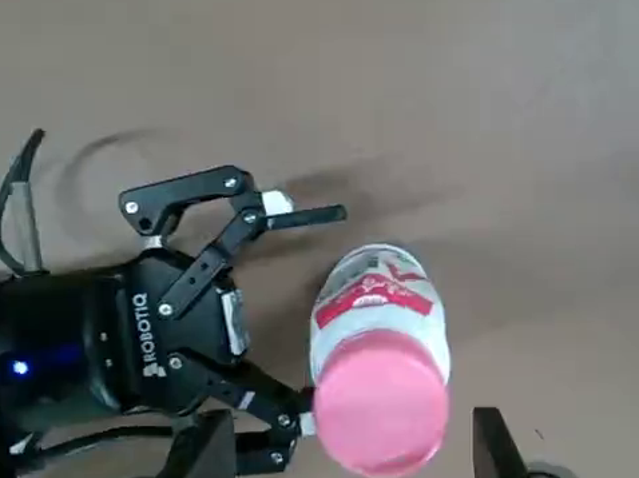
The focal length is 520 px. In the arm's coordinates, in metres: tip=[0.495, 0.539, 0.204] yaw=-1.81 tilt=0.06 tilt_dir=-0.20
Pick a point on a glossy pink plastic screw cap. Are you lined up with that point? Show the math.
Glossy pink plastic screw cap: at (384, 405)
Going straight down, the gripper lands at: (357, 421)
Offset right in the image ≈ 0.009 m
Offset up in the image ≈ 0.008 m
Image right, in the arm's axes = (cos(yaw), sin(yaw)) = (cos(-1.81), sin(-1.81)) = (-0.237, -0.972)
Image up, in the arm's axes = (-sin(yaw), cos(yaw)) = (0.972, -0.237)
Move = offset right × image right + offset up × image up = 0.009 × (-0.237, -0.972) + 0.008 × (0.972, -0.237) = (0.006, -0.011) m
Target = tip + move = (0.495, 0.539) + (0.006, -0.011) = (0.501, 0.528) m
Length of the move = √(0.006² + (-0.011)²) = 0.013 m
Lined up (within 0.02 m)? 0.013 < 0.02, so yes
